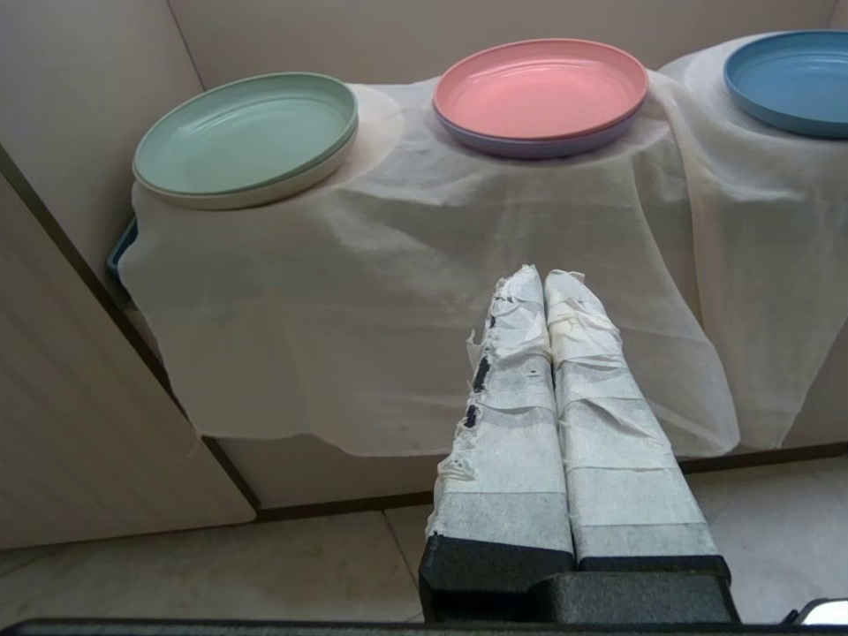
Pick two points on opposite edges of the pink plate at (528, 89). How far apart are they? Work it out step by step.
Real span ≈ 19.7 cm
Endpoints: (435, 89), (647, 89)
Span in the image = 647 - 435 = 212 px
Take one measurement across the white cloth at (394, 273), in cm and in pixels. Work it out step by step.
Real span ≈ 48.6 cm
Endpoints: (123, 282), (685, 264)
Span in the image = sqrt((685 - 123)^2 + (282 - 264)^2) = 562 px
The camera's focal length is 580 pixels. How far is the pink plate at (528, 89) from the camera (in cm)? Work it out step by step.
Distance = focal length * real span / span in the image = 580 * 19.7 / 212 = 53.9 cm
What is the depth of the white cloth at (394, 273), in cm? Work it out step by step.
Distance = focal length * real span / span in the image = 580 * 48.6 / 562 = 50.2 cm
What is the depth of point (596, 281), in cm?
48.2
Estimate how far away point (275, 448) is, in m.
0.687
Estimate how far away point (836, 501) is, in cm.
76.3
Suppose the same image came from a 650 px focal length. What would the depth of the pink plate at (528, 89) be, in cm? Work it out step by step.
Distance = focal length * real span / span in the image = 650 * 19.7 / 212 = 60.4 cm
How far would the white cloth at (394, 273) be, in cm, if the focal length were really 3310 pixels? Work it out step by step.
Distance = focal length * real span / span in the image = 3310 * 48.6 / 562 = 286.2 cm
